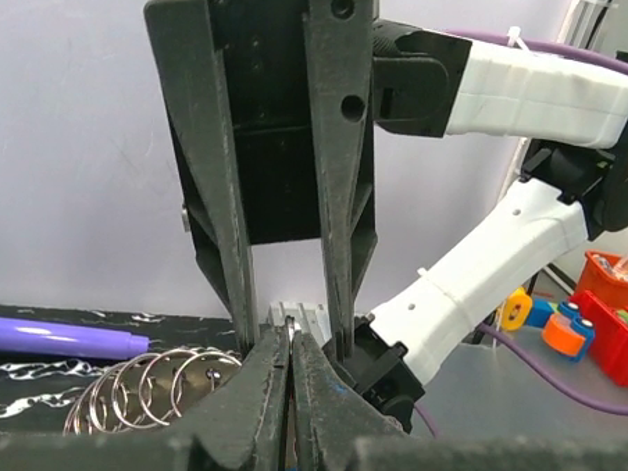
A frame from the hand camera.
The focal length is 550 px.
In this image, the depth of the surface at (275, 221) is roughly 23.1 cm.
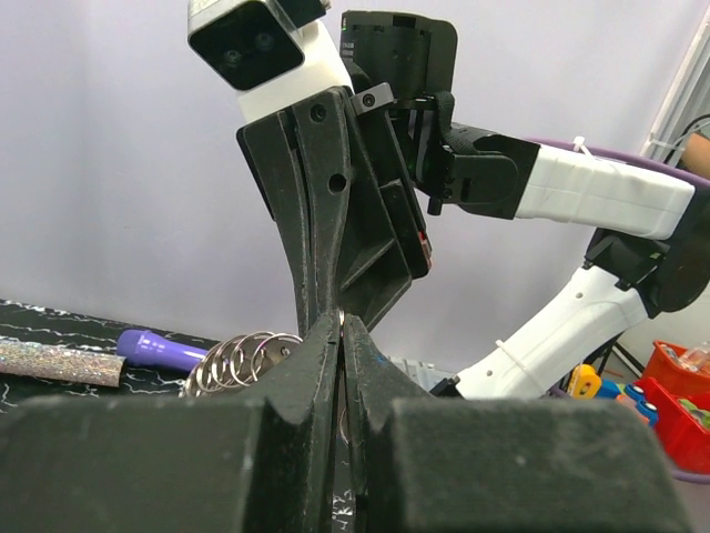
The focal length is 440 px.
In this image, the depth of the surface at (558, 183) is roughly 32.2 cm.
